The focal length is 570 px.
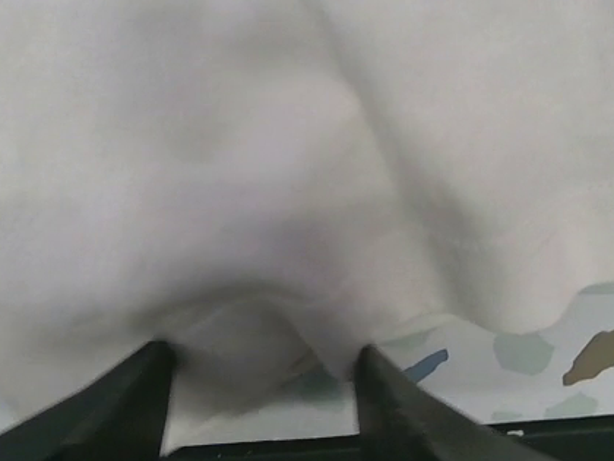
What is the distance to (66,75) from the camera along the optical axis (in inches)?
4.55

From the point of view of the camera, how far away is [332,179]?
0.417 feet

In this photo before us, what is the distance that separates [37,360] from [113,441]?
0.205 ft

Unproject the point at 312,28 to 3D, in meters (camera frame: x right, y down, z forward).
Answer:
(0.001, -0.039, 0.113)

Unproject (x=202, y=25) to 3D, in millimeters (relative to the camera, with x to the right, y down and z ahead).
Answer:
(-20, -40, 112)

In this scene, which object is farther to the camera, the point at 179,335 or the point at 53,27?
the point at 179,335

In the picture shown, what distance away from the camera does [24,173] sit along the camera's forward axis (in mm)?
125

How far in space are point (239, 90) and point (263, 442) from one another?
102 mm

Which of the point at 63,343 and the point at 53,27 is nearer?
the point at 53,27

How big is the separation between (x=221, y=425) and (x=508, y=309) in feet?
0.280

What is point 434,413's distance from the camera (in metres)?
0.094

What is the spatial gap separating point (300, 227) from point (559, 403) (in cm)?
9.2

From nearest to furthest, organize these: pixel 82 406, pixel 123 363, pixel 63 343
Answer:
pixel 82 406
pixel 123 363
pixel 63 343

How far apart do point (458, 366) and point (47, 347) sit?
0.108m

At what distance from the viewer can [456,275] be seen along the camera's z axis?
13.8 cm

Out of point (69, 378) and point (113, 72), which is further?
point (69, 378)

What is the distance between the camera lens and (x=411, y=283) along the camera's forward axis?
0.140 meters

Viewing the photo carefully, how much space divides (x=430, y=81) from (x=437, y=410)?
2.54 inches

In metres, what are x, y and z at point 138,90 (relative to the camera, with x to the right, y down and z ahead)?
(-0.035, -0.029, 0.117)

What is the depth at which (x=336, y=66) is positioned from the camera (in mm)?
116

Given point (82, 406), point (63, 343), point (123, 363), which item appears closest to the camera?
point (82, 406)

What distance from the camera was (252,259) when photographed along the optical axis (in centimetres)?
13.3

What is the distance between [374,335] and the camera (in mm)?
143
